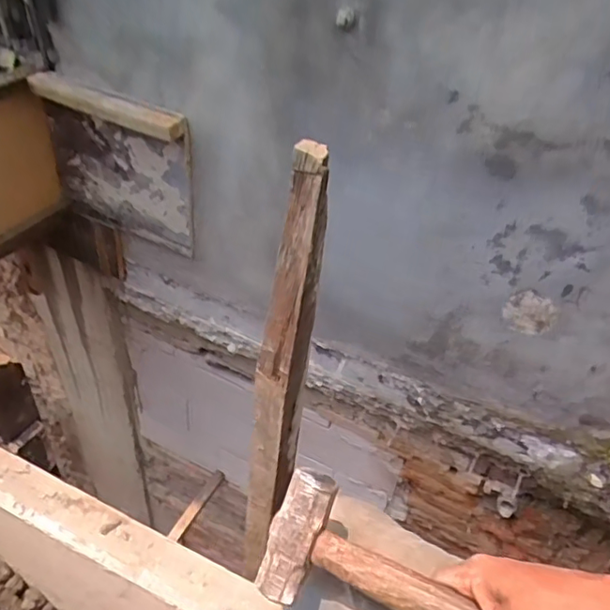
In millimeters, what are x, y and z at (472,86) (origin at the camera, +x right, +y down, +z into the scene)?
(281, -366, 954)

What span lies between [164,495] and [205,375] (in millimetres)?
967

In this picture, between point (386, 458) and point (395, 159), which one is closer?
point (395, 159)

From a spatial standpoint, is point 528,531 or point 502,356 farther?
point 528,531

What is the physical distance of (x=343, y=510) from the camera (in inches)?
20.62

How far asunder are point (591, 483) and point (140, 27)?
1449 mm

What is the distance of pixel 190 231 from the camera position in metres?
1.466

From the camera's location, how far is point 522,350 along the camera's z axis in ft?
4.007

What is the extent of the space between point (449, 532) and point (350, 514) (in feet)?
4.646

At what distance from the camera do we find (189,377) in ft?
6.459

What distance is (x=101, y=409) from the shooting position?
2395 mm

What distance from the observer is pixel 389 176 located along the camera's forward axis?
1.098 metres

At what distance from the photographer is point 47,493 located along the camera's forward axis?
0.584 m

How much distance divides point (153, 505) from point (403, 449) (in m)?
1.522

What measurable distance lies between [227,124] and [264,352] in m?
0.744

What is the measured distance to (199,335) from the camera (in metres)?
1.746

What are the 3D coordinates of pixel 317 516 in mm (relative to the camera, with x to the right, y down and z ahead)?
(10, 165, 442)

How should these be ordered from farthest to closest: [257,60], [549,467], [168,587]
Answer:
[549,467] > [257,60] > [168,587]

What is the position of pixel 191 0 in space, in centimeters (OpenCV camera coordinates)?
(-22.7, -61.0, 113.8)

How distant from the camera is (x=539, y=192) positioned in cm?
99.7

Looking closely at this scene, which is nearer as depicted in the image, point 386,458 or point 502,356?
point 502,356

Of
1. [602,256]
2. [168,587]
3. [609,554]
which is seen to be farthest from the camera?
[609,554]

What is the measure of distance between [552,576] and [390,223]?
874 mm
